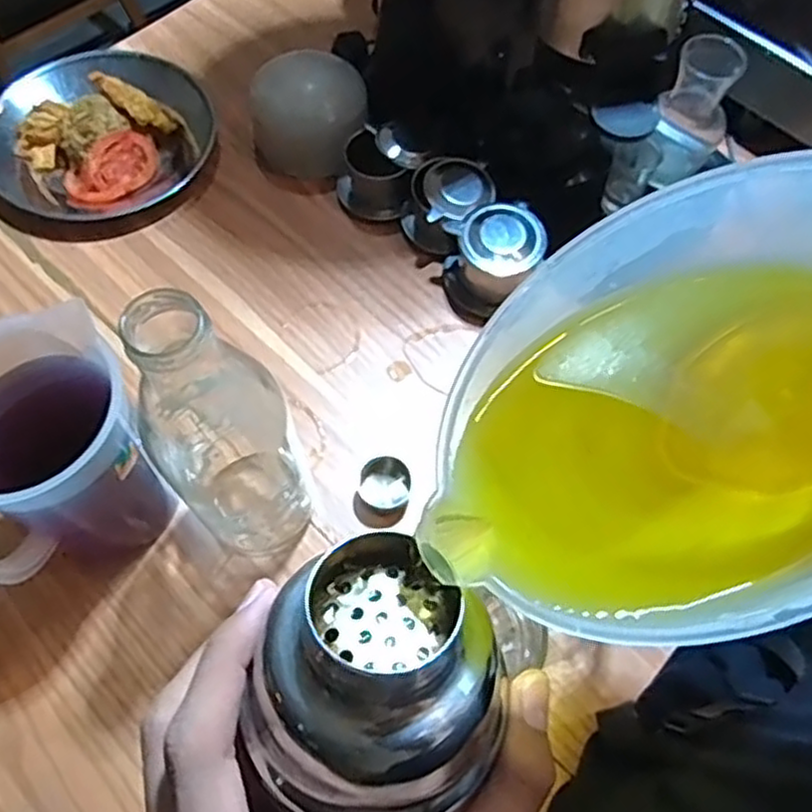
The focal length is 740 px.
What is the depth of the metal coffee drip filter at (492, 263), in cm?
64.6
